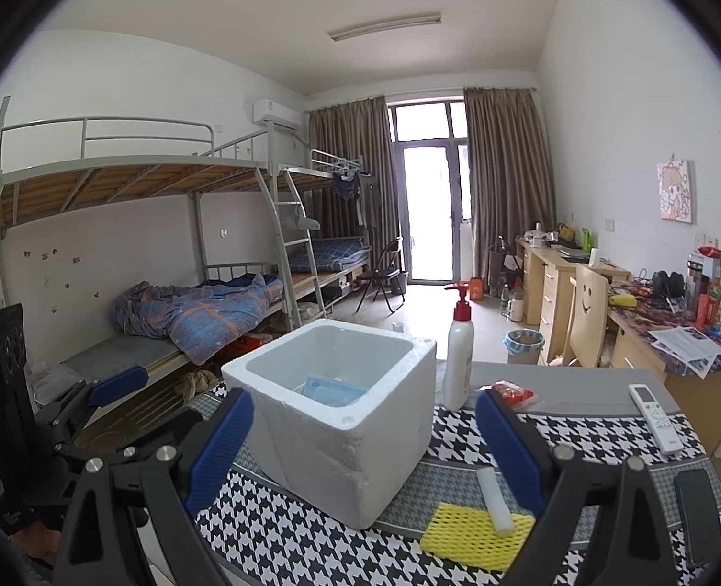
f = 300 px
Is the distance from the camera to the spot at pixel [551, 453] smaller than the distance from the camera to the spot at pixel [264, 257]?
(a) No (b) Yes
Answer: b
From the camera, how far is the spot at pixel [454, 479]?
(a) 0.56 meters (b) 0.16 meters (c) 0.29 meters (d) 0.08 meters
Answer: c
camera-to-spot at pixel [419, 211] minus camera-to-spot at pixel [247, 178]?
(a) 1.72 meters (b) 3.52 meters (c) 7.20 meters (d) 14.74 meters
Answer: a
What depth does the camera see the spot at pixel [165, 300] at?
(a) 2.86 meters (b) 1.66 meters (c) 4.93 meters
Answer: b
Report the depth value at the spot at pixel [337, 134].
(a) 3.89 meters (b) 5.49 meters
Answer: a
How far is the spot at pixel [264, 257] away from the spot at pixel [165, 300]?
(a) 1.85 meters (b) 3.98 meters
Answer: a
